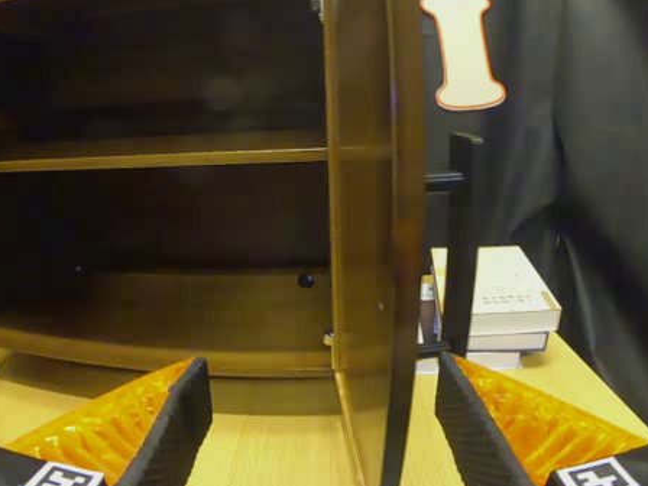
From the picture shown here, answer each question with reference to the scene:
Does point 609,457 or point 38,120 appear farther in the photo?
point 38,120

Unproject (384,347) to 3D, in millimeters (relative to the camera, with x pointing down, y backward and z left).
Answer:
(52, -195, -25)

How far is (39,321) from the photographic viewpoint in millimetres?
575

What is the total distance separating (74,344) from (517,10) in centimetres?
118.1

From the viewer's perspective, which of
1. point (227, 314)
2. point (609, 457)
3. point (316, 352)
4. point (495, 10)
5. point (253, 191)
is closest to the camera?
point (609, 457)

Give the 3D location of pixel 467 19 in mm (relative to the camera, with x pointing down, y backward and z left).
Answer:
(-572, -917, -338)

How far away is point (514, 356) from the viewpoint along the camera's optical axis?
0.631m

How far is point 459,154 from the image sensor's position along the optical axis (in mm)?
194

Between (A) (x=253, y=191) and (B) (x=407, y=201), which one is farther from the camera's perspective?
(A) (x=253, y=191)

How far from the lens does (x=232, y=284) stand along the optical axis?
2.418 feet

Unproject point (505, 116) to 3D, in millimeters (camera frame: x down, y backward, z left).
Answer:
(-325, -997, -431)

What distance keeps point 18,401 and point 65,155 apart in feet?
1.379

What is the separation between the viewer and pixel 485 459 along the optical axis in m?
0.099

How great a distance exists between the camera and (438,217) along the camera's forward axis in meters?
1.053

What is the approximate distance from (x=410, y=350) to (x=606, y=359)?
951mm

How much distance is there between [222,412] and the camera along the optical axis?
59.0 centimetres

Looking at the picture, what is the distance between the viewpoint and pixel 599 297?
905 mm

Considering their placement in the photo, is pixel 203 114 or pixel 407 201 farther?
pixel 203 114

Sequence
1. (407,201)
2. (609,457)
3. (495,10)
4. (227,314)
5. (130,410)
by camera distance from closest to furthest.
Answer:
(609,457), (130,410), (407,201), (227,314), (495,10)

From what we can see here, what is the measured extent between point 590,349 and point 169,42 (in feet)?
3.655

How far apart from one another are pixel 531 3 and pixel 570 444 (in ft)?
3.829

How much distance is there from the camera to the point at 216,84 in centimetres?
65.5

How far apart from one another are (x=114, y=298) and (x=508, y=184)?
903 millimetres
